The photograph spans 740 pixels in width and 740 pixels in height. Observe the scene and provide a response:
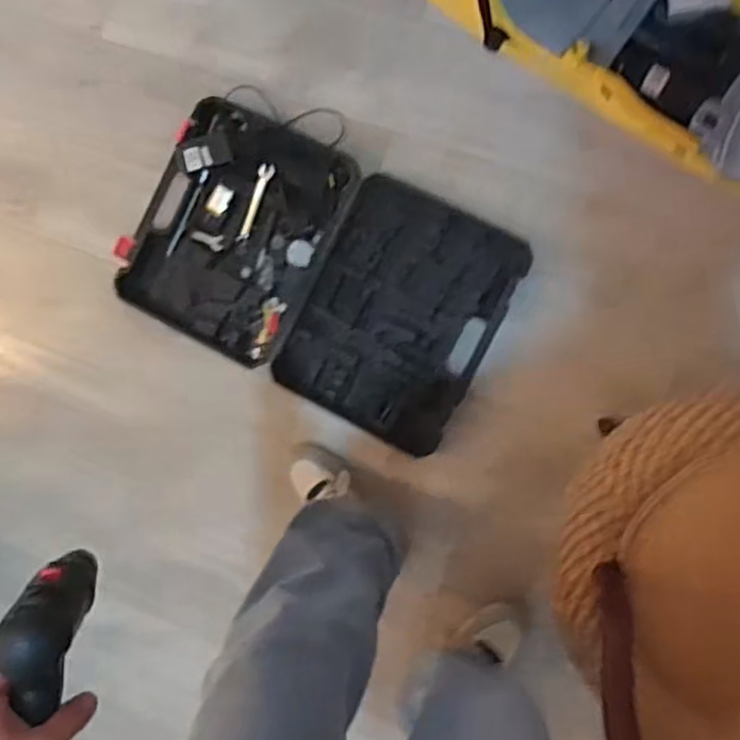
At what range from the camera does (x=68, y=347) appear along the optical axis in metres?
1.463

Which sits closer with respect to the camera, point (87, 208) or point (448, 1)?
point (448, 1)

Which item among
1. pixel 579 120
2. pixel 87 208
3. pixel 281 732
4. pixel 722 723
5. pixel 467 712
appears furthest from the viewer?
pixel 87 208

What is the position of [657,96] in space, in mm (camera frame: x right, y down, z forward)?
(386, -369, 963)

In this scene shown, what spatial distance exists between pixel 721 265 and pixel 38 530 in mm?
1405

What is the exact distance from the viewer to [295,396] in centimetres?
128.3

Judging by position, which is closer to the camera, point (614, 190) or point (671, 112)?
point (671, 112)

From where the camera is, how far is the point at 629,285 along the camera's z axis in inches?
48.66

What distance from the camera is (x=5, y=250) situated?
1.416m

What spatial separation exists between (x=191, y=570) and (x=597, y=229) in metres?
1.040

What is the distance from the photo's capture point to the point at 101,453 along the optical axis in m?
1.498

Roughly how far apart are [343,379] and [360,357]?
50 millimetres

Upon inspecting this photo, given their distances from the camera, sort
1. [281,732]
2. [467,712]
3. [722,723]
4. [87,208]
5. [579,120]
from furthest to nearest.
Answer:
1. [87,208]
2. [579,120]
3. [722,723]
4. [467,712]
5. [281,732]

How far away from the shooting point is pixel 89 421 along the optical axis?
148.9cm

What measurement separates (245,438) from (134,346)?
0.296m

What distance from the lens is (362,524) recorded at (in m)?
1.168

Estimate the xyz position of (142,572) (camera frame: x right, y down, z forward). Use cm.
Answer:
(-47.7, 41.9, 150.4)

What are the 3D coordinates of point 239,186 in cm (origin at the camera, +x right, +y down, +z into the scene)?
(-23.6, -33.0, 127.0)

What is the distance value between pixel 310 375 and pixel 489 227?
0.404 m

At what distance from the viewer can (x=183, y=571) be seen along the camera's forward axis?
150.3cm

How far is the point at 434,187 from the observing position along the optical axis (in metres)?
1.282

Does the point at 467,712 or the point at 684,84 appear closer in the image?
the point at 467,712

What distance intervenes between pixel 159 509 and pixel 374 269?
698 mm
